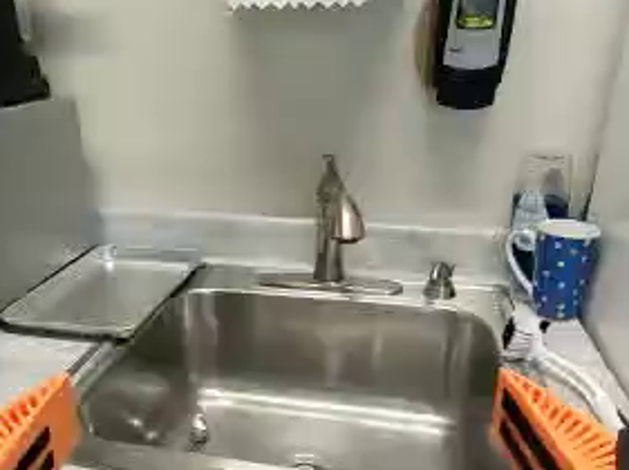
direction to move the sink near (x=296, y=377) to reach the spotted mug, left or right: right
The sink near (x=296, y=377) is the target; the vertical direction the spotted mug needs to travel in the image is down.
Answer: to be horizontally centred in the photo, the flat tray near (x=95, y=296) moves right.
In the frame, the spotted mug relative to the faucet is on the right.
